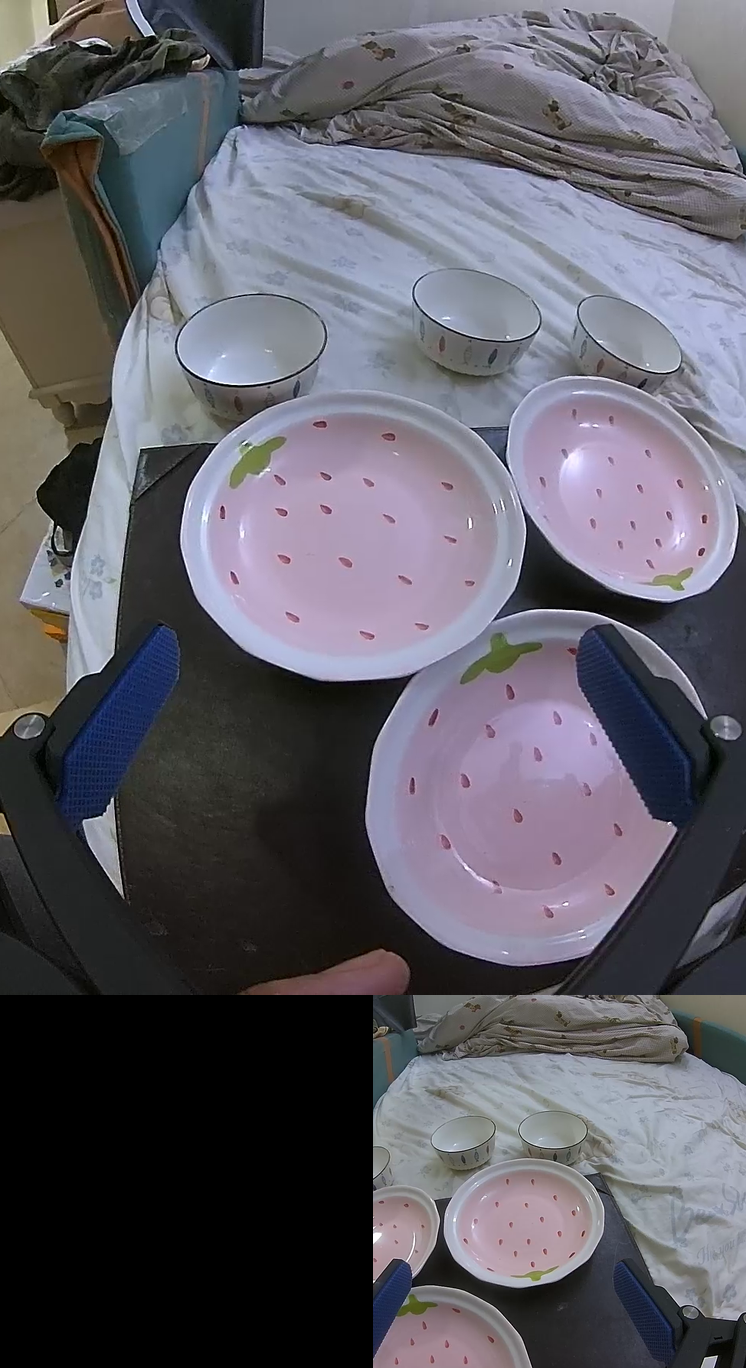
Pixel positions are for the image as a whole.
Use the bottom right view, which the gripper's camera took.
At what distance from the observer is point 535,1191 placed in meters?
0.349

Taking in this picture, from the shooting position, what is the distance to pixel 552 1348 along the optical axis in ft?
0.669

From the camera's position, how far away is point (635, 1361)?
0.630 ft

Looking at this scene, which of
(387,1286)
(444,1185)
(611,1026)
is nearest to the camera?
(387,1286)

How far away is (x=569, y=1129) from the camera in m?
0.429

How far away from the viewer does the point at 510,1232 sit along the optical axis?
0.981 feet

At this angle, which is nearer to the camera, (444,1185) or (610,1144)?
(444,1185)

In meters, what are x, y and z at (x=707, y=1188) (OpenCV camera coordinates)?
(0.236, 0.008, 0.337)

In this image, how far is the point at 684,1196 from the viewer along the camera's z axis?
1.051 ft

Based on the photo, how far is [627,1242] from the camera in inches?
11.80

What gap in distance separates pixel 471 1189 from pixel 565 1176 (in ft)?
0.437

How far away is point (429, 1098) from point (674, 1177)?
61.8 cm

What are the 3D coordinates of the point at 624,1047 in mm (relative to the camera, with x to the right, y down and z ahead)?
(269, -508, 822)

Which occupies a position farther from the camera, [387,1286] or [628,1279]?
[628,1279]

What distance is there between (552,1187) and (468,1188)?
4.66 inches

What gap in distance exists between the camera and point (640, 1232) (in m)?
0.304

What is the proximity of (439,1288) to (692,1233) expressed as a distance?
0.308 meters
